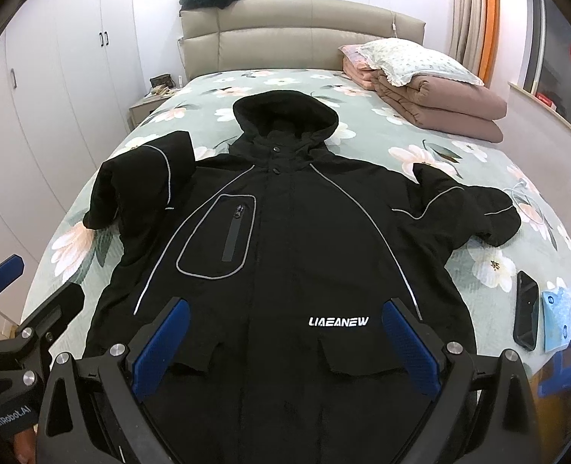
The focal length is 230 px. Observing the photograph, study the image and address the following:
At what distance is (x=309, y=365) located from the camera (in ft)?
0.759

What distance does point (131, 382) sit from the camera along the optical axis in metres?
0.053

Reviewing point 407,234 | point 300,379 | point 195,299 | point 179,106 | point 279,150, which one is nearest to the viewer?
point 300,379

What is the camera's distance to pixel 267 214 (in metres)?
0.387

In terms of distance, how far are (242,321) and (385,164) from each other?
492 mm

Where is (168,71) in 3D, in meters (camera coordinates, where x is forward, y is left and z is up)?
(1.536, 1.056, 1.437)

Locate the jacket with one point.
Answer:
(289, 227)

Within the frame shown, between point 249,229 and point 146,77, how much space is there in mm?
2228

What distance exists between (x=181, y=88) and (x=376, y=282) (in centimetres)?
203.6

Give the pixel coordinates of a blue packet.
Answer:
(559, 318)

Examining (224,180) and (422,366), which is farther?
(224,180)

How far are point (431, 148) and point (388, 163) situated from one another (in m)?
0.254

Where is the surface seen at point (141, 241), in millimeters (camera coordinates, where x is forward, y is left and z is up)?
(314, 223, -15)

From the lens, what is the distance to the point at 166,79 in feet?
5.013

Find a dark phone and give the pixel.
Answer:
(527, 310)

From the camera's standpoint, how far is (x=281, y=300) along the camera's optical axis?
0.288 m

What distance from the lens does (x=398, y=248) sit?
0.336 metres

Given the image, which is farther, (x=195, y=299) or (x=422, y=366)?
(x=195, y=299)

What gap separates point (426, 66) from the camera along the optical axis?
64.8cm

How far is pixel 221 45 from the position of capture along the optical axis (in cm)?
127.4
